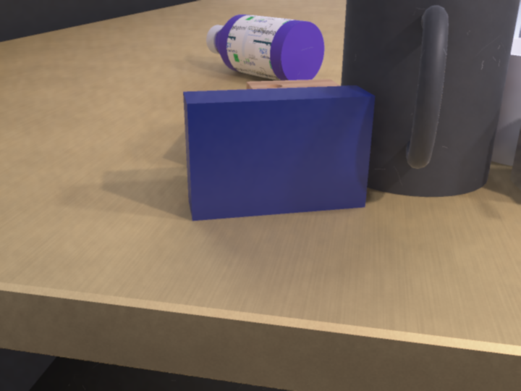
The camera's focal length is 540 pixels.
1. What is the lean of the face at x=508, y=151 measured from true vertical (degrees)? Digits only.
4
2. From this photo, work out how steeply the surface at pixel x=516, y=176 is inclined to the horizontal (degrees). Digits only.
90
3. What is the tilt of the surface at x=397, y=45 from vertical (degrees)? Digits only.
0
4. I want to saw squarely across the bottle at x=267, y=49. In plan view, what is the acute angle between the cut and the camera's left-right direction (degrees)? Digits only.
42
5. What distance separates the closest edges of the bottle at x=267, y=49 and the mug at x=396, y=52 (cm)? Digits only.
17.5
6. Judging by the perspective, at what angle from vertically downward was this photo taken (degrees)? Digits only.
67
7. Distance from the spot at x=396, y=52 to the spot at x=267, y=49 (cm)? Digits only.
26.3
